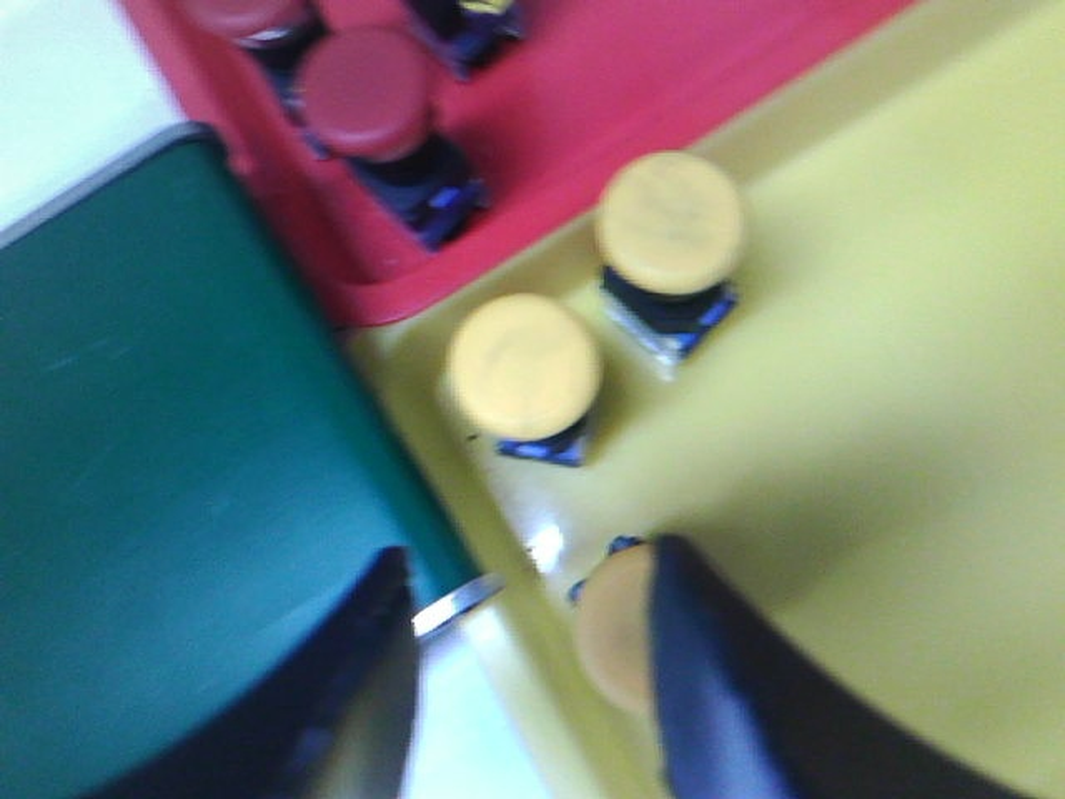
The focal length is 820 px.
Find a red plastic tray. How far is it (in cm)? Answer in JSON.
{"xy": [611, 82], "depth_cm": 30.0}
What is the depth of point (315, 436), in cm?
21.5
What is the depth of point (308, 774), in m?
0.07
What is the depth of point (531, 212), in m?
0.26
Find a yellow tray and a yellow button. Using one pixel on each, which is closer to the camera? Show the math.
Yellow tray: pixel (856, 445), depth ≈ 26.6 cm
Yellow button: pixel (671, 233), depth ≈ 20.8 cm
Compare the depths: 20.8 < 26.6
Answer: yellow button
